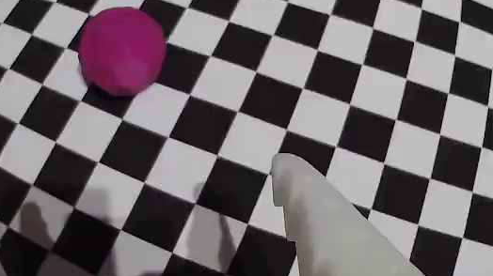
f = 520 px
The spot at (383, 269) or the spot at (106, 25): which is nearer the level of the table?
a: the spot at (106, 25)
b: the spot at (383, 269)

a

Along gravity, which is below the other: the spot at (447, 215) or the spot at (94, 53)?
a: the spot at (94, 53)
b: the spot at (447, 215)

b

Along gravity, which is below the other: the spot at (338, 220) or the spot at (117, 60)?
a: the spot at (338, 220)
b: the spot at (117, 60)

b

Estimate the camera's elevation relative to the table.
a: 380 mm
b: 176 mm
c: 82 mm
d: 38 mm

b

